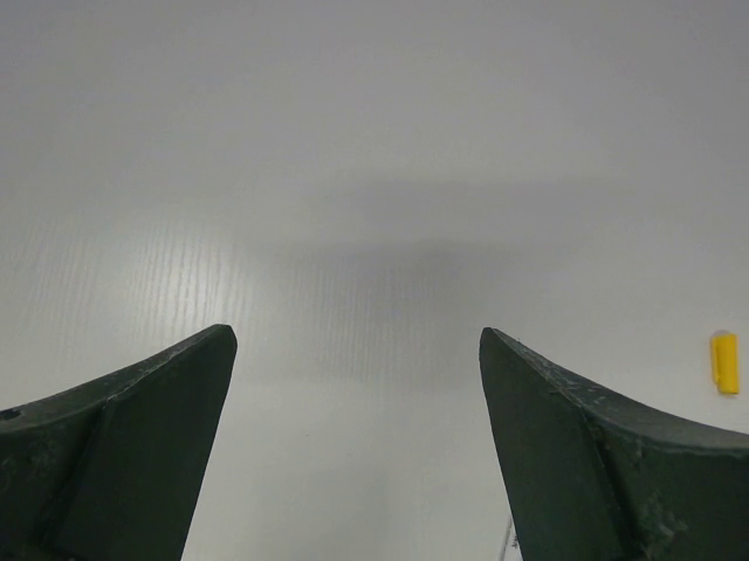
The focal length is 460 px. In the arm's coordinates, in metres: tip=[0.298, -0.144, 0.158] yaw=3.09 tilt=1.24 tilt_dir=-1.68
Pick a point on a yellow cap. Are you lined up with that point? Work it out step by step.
Yellow cap: pixel (723, 344)
Where the gripper would land if it went straight down: (341, 396)
Gap right in the picture ≈ 0.263 m
Gap up in the picture ≈ 0.040 m
Picture right, in the arm's axes = (cos(yaw), sin(yaw)) = (cos(3.09), sin(3.09)) = (-0.999, 0.052)
Picture up, in the arm's axes = (-sin(yaw), cos(yaw)) = (-0.052, -0.999)
Move = gap right * picture right + gap up * picture up = 0.263 * (-0.999, 0.052) + 0.040 * (-0.052, -0.999) = (-0.265, -0.026) m
Goal = tip + move = (0.298, -0.144) + (-0.265, -0.026) = (0.033, -0.170) m
Distance to move = sqrt((-0.265)^2 + (-0.026)^2) = 0.266 m
Lined up (within 0.02 m)? 0.266 >= 0.02, so no
